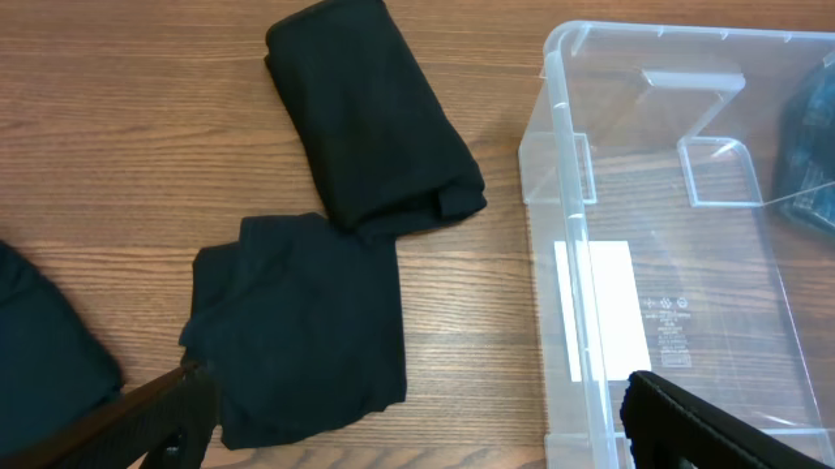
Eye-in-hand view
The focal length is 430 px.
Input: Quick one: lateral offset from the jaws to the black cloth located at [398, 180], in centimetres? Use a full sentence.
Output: Lining my fingers up with the black cloth located at [398, 180] takes a sideways move of 1.6 cm left.
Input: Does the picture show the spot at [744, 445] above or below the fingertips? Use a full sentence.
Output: In the picture, the spot at [744, 445] is below the fingertips.
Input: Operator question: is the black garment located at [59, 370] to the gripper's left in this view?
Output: yes
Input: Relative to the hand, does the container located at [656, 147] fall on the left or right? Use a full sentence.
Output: Compared with the jaws, the container located at [656, 147] is off to the right.
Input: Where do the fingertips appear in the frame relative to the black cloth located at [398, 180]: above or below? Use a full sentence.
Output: In the frame, the fingertips are below the black cloth located at [398, 180].
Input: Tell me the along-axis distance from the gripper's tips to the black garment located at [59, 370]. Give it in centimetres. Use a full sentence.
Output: Counting only the direction the gripper points, the black garment located at [59, 370] is ahead of the jaw tips by 16.1 cm.
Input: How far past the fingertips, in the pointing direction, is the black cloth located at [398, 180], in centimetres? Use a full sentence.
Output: Projected onto the approach axis, the distance from the fingertips to the black cloth located at [398, 180] comes to 25.3 cm.
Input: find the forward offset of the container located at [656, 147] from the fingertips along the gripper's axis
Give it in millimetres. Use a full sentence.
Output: Along the gripper's pointing direction, the container located at [656, 147] lies ahead of the fingertips by 360 mm.
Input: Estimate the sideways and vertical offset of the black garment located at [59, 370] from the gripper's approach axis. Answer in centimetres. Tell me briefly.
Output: The gripper should go 26.3 cm left and 15.2 cm down.
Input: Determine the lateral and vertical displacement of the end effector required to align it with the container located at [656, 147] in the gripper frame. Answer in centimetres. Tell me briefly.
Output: Move the gripper 24.5 cm right and 3.8 cm down.
